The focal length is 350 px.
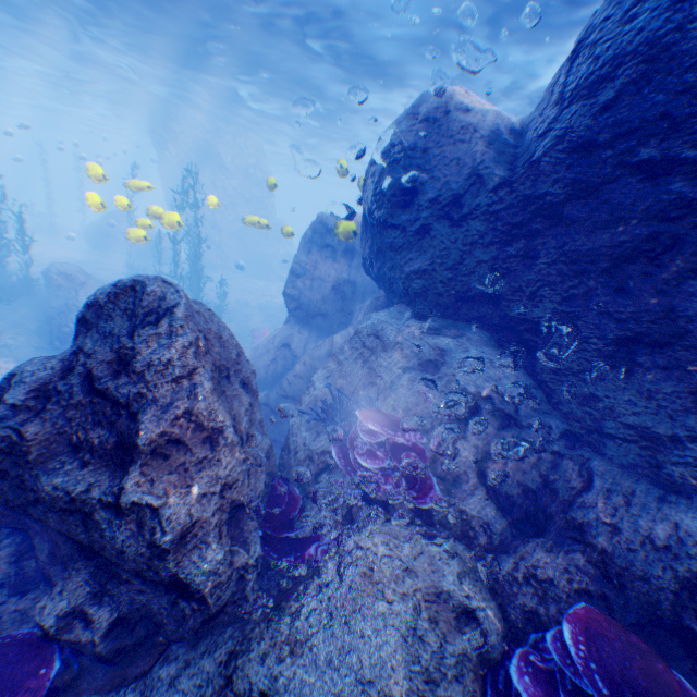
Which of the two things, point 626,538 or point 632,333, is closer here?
point 626,538

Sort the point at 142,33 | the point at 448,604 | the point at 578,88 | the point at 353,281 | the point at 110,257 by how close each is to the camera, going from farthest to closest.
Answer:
the point at 110,257, the point at 142,33, the point at 353,281, the point at 578,88, the point at 448,604

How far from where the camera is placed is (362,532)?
341 centimetres

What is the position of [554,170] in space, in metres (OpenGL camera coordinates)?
(2.44, 2.11, -4.12)

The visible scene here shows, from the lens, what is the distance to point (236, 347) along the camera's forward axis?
4703mm

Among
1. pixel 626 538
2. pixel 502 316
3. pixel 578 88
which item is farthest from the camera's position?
pixel 502 316

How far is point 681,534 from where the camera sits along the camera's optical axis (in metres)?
3.17

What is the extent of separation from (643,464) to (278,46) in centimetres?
1904

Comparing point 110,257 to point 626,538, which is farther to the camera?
point 110,257

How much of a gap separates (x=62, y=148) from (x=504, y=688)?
32.8 metres

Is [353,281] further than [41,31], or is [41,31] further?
[41,31]

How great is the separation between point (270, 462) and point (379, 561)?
202 centimetres

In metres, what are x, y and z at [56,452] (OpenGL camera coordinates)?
(-2.54, -0.90, -3.02)

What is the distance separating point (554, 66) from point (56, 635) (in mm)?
18633

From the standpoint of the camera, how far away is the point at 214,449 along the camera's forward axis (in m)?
3.40

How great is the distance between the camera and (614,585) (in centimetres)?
332

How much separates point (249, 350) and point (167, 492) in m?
9.26

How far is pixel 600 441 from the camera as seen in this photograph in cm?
414

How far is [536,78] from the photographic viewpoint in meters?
13.5

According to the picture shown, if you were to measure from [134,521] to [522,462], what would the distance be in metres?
4.21

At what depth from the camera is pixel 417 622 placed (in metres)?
2.64

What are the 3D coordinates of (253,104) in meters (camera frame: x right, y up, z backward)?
(-6.45, 16.54, -23.58)

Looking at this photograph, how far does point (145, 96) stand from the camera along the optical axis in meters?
26.9
